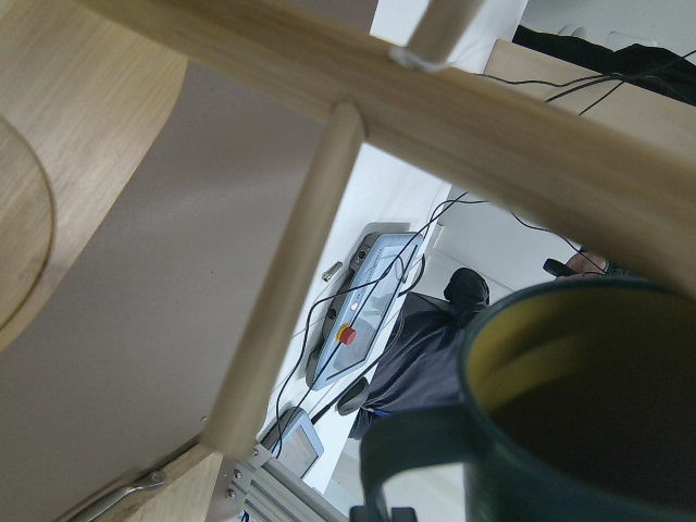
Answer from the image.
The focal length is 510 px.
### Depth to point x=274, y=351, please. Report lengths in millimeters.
It's about 102 millimeters away.

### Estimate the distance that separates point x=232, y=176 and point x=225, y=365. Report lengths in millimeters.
Roughly 173 millimeters in a straight line.

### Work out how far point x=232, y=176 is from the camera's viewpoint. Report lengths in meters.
Its depth is about 0.294 meters.

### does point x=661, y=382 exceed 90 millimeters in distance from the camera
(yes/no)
yes

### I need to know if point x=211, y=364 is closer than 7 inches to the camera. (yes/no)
no

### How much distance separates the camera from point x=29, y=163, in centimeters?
About 18.2 centimeters.

